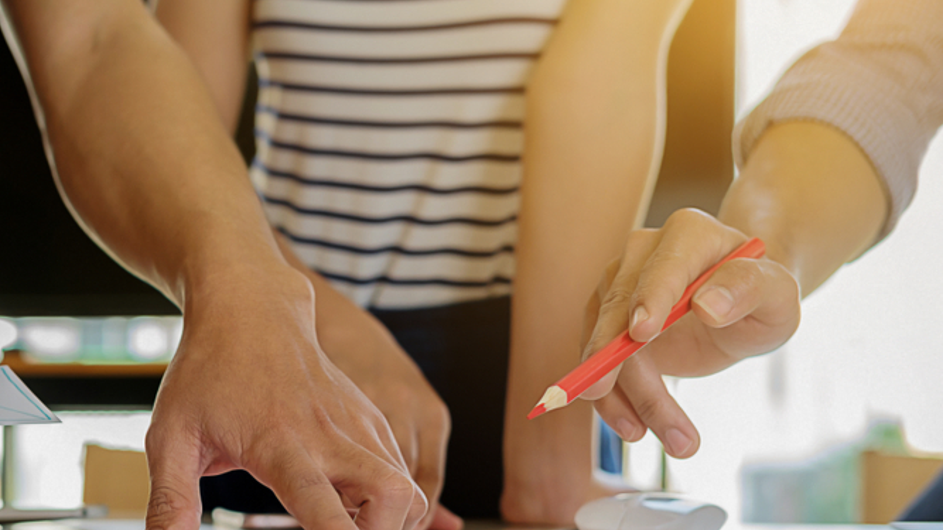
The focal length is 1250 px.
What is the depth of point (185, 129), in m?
0.845
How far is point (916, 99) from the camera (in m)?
1.044
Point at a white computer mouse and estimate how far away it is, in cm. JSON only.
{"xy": [649, 522], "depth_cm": 73.6}
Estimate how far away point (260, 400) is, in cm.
68.7
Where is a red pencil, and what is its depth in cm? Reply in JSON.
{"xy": [628, 342], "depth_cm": 74.8}
